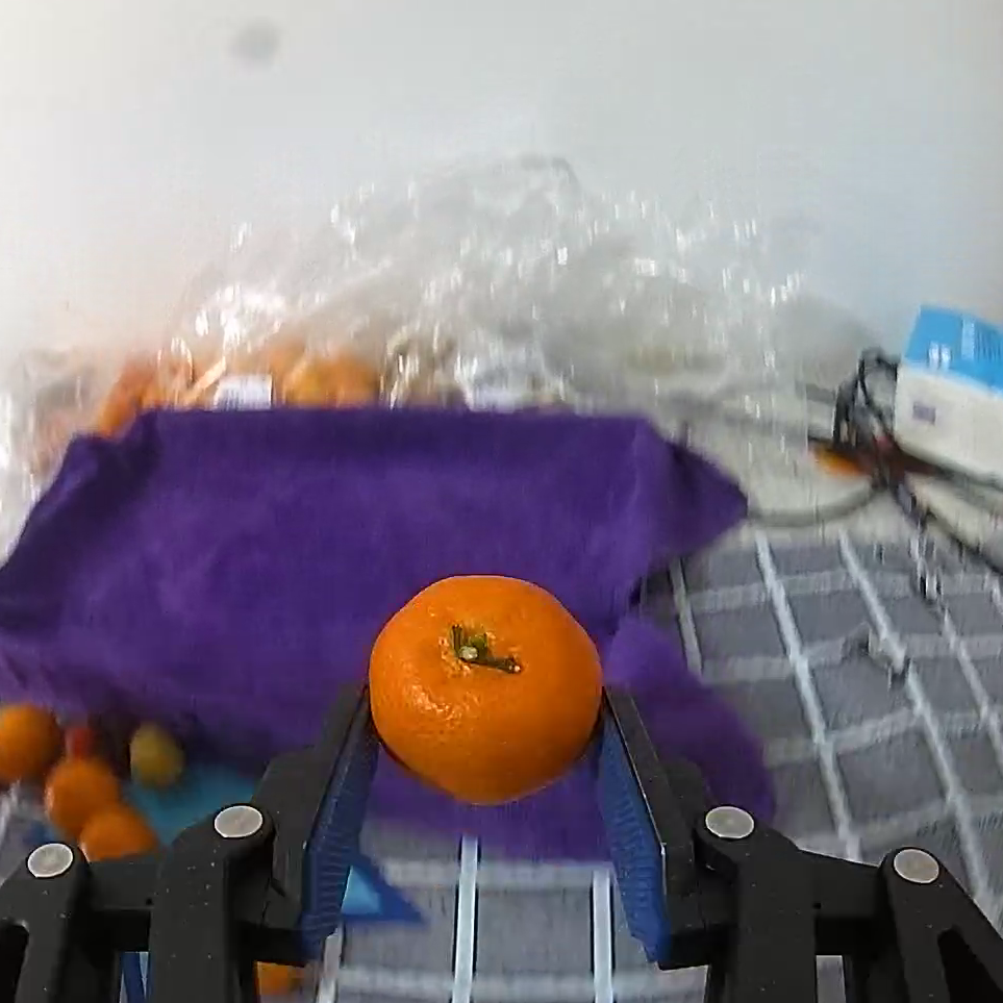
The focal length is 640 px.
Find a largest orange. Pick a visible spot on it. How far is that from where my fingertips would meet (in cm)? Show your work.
Where the fingertips would meet: pixel (488, 714), depth ≈ 12.9 cm
Largest orange: pixel (484, 681), depth ≈ 9.7 cm
Ahead = object depth − fingertip depth = 9.7 − 12.9 = -3.2 cm
Right of the fingertips ≈ -0.1 cm
Down from the fingertips ≈ -1.4 cm
Straight-line distance = √(ahead² + right² + down²) = √((-3.2)² + (-0.1)² + (-1.4)²) = 3.5 cm
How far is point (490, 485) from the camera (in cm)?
33.6
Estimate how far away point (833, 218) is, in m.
0.380
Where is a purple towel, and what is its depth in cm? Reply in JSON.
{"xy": [207, 568], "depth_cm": 31.1}
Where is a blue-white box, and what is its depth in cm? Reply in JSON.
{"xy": [959, 399], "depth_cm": 29.3}
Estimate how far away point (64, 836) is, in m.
0.199
